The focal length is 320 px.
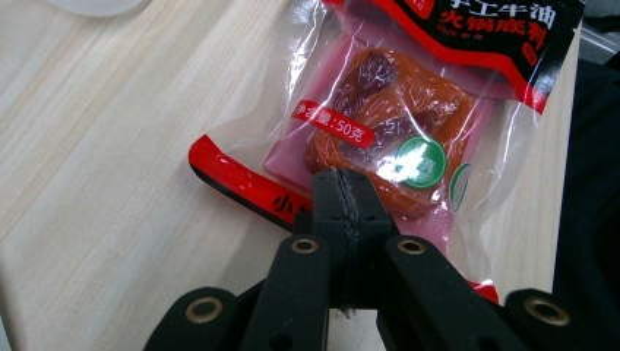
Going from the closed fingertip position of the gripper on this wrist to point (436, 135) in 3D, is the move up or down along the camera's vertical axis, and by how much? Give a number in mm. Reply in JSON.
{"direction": "up", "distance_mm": 22}

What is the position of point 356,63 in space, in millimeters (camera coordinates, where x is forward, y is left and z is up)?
(105, -15, 37)

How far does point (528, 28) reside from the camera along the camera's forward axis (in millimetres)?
122

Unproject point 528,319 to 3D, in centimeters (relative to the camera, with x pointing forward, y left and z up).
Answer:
(5.3, -3.7, -2.4)

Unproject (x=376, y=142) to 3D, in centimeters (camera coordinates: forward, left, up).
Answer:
(9.9, -2.1, 1.0)

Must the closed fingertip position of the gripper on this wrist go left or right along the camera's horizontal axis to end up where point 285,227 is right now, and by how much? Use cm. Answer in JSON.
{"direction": "left", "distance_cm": 1.8}

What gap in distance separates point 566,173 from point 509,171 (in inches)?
4.48

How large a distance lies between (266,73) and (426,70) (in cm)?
6.6

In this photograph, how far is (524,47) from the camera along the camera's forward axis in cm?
12.2

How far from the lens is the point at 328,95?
10.1cm

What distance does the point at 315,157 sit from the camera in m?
0.10

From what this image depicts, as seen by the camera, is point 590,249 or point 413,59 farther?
point 590,249

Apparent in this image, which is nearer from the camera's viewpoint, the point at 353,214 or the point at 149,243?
the point at 353,214

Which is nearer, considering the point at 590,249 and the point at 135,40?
the point at 135,40

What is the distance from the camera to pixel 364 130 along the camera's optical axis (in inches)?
3.89

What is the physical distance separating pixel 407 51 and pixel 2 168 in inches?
6.11

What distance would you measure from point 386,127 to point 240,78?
69mm

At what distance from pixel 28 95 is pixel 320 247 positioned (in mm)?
128

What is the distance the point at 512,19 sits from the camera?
123mm

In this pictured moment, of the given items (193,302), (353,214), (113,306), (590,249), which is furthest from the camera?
(590,249)

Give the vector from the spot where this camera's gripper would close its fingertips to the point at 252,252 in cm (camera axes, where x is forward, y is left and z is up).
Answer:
(0.0, 3.0, -2.0)

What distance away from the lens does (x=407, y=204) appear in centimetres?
9.7

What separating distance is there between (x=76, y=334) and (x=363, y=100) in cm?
11.7

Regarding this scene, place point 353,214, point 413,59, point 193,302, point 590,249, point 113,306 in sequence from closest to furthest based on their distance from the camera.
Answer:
point 193,302, point 353,214, point 113,306, point 413,59, point 590,249

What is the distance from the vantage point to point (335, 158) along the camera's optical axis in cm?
9.8

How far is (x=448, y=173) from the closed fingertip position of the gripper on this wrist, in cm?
4.1

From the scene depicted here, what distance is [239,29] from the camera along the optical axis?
5.56 inches
